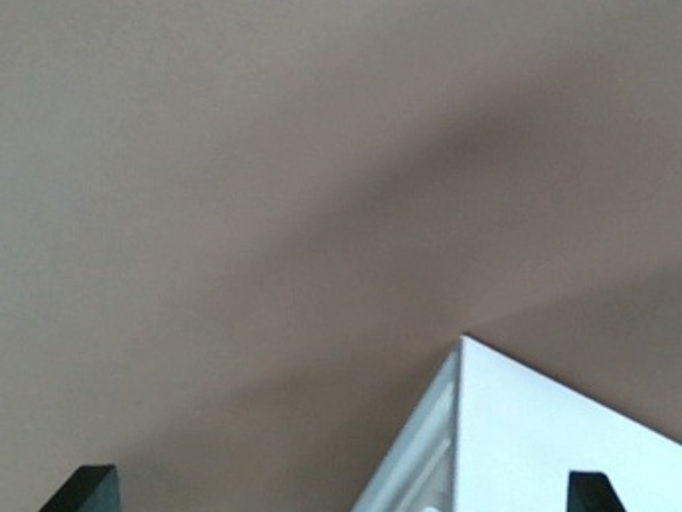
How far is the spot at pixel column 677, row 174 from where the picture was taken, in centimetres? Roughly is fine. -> Roughly 45 cm from the viewpoint.
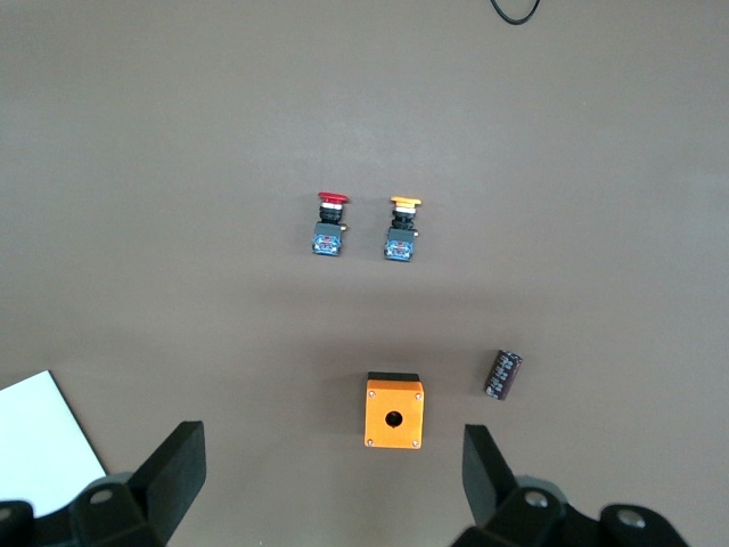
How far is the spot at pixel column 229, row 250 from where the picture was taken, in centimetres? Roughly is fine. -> Roughly 59 cm from the viewpoint.
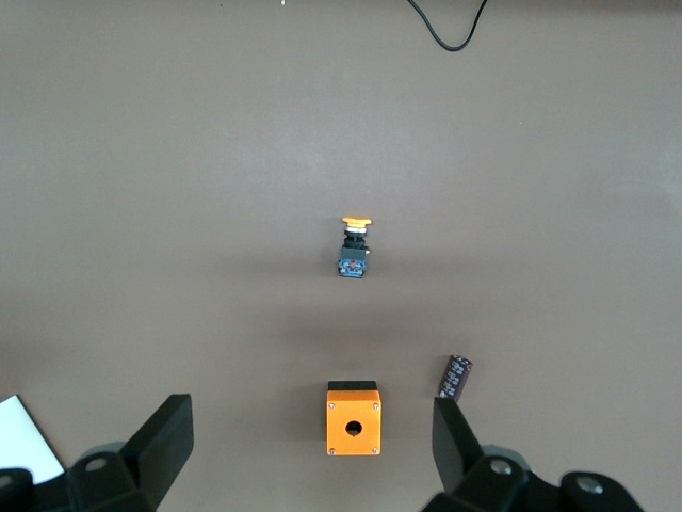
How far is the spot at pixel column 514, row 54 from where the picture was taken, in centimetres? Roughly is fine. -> Roughly 54 cm from the viewpoint.
